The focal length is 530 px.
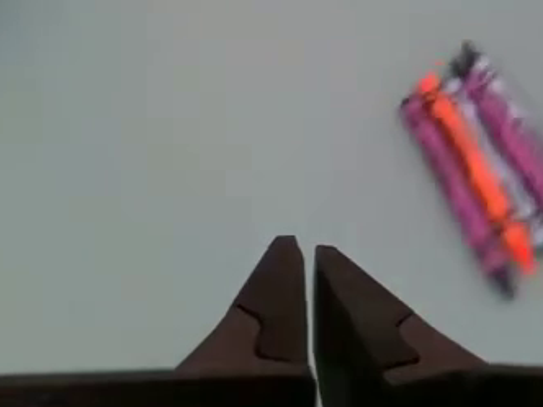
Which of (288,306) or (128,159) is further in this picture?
(128,159)

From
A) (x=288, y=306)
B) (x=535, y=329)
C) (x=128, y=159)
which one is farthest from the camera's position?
(x=128, y=159)

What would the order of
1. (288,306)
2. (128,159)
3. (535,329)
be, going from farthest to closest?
(128,159)
(535,329)
(288,306)

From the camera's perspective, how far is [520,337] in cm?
19.5

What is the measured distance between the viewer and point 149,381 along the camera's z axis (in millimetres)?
36

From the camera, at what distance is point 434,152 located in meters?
0.218

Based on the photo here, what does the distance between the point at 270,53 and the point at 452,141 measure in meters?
0.092

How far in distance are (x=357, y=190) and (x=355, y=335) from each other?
15.4 centimetres

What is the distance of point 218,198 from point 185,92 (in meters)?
0.056

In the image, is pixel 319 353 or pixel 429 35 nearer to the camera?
pixel 319 353

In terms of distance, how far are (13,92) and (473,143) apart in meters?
0.212

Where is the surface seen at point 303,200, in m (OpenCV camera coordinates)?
(0.013, -0.002, 0.221)

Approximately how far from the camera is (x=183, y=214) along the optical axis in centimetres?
22.2

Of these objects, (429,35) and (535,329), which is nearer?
(535,329)

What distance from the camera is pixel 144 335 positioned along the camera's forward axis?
205 millimetres

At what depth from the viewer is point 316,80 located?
241 millimetres

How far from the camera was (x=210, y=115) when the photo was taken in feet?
0.783

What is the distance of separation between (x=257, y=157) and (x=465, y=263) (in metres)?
0.094

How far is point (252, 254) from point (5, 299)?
0.337 ft

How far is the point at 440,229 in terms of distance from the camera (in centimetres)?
21.1

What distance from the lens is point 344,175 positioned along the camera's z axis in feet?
0.733

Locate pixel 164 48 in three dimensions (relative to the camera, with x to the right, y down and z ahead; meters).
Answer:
(-0.052, -0.076, 0.253)

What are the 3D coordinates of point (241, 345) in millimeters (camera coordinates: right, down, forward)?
(-4, 17, 65)
